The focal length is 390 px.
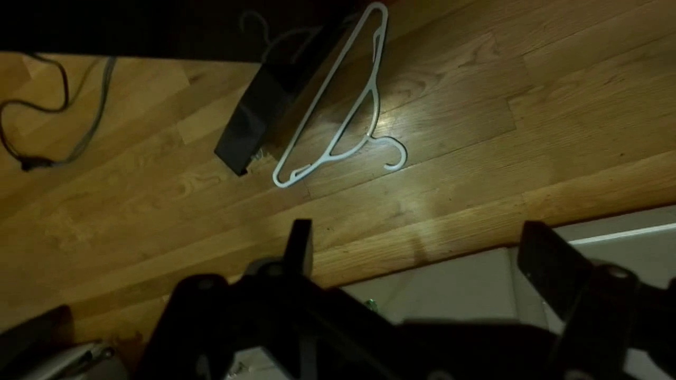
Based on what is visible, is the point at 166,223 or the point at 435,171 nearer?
the point at 435,171

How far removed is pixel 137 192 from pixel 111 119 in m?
0.201

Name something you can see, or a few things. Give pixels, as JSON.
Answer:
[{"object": "small green glass knob", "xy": [371, 304]}, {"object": "white hanger", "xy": [338, 106]}]

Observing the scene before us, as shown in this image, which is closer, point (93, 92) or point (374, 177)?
point (374, 177)

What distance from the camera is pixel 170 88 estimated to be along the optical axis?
36.11 inches

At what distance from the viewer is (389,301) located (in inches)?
27.11

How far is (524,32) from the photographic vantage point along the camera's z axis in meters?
0.635

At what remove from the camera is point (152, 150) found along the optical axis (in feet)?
3.255

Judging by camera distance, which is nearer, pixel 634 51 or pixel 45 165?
pixel 634 51

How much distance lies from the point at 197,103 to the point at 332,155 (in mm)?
352

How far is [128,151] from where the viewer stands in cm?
102.1

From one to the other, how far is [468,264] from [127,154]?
0.889 meters

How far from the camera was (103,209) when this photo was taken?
1.122 m

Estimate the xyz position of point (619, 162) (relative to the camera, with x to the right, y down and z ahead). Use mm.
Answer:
(457, -48, 638)

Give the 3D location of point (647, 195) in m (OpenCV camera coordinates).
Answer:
(0.501, 0.005, 0.635)

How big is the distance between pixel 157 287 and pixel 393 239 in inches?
28.95

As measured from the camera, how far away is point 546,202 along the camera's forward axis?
69.3cm

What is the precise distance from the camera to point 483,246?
0.752 metres
